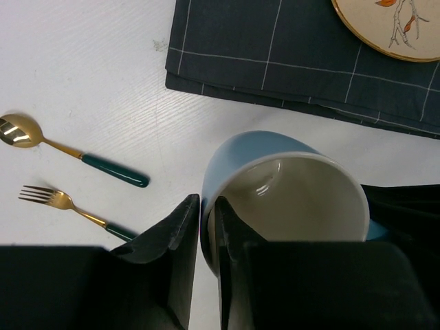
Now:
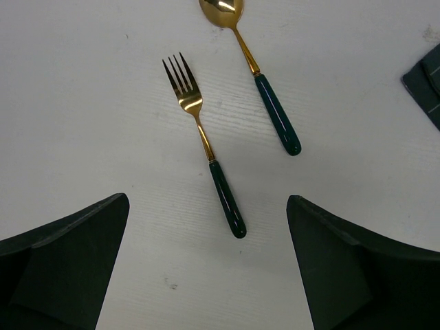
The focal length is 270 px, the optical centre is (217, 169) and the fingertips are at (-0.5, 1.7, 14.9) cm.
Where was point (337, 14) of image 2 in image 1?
[93, 80]
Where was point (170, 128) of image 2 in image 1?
[67, 225]
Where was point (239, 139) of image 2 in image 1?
[110, 200]
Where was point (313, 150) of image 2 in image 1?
[157, 173]
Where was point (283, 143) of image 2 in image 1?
[134, 184]
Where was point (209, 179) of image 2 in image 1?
[114, 237]
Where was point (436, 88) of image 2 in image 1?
[189, 78]
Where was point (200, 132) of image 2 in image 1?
[83, 215]
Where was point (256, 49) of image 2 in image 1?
[69, 140]
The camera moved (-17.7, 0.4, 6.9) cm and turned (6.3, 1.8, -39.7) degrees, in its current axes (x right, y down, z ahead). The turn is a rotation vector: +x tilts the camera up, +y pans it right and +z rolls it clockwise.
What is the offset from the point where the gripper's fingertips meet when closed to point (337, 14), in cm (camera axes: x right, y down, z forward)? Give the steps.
In image 1: (93, 80)
Lens distortion: small
Corrected for the turn = (93, 80) rotated by (-6.3, -1.8, 39.7) degrees = (162, 50)
Parallax in x = 162 - 337 = -175 px
Pixels from centre = 162 - 217 = -55 px
Depth = (focal length * move right - pixels from centre * move ahead) / parallax = (270 * (-17.7) - (-55) * 6.9) / (-175) = (-4779 - (-379.5)) / (-175) = -4399.5 / (-175) = 25.1 cm
Right of the camera ~ 11.4 cm
Down from the camera ~ -14.7 cm
From the fingertips = (right, down, depth) - fingertips = (11.4, -14.7, 25.1) - (-0.5, 1.7, 14.9) = (11.9, -16.4, 10.2) cm
Between the fingers? no
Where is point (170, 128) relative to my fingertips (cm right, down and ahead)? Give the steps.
In image 1: (67, 225)
Lens distortion: small
Corrected for the turn = (67, 225) rotated by (-6.3, -1.8, 39.7) degrees = (44, 140)
Parallax in x = 44 - 170 = -126 px
Pixels from centre = 44 - 217 = -173 px
Depth = (focal length * move right - pixels from centre * move ahead) / parallax = (270 * (-17.7) - (-173) * 6.9) / (-126) = (-4779 - (-1193.7)) / (-126) = -3585.3 / (-126) = 28.5 cm
Right of the camera = (x - centre x) * depth / focal length = (170 - 217) * 28.5 / 270 = -5.0 cm
Down from the camera = (y - centre y) * depth / focal length = (128 - 169) * 28.5 / 270 = -4.3 cm
From the fingertips = (right, down, depth) - fingertips = (-5.0, -4.3, 28.5) - (-0.5, 1.7, 14.9) = (-4.5, -6.0, 13.6) cm
Between the fingers? no
